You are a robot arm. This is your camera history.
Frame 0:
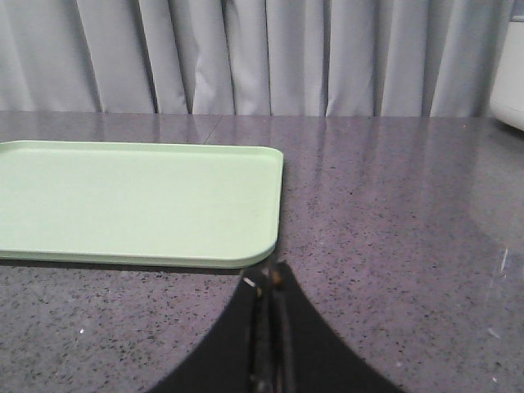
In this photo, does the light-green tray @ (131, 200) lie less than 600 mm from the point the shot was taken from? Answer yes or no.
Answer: yes
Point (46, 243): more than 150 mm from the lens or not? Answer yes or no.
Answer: yes
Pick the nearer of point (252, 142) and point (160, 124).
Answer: point (252, 142)
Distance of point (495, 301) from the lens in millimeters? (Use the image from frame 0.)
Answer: ~261 mm
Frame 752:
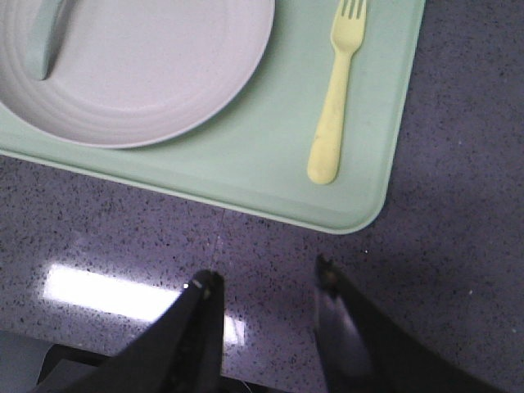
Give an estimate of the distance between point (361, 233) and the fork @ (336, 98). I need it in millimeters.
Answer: ~104 mm
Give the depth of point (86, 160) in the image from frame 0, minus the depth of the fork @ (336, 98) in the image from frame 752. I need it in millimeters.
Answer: 196 mm
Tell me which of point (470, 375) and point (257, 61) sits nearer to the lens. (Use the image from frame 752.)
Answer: point (470, 375)
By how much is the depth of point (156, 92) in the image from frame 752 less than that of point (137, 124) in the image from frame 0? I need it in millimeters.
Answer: 373 mm
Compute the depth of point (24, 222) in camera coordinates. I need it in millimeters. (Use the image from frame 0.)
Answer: ~351 mm
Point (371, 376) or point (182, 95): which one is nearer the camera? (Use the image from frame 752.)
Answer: point (371, 376)
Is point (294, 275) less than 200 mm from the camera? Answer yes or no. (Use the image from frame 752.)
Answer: no
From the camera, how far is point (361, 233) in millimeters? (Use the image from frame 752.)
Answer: ~298 mm
